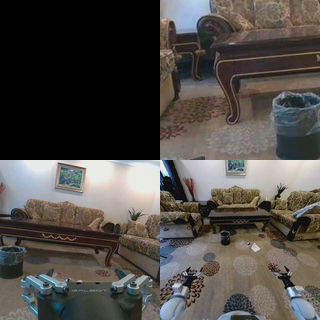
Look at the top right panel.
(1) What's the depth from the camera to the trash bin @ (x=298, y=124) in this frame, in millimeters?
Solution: I'd estimate 1221 mm.
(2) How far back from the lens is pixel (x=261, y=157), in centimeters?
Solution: I'd say 135 cm.
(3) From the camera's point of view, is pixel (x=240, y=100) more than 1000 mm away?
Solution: Yes
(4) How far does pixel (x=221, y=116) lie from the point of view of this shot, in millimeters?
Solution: I'd say 1956 mm.
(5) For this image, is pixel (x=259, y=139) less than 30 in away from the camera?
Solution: No
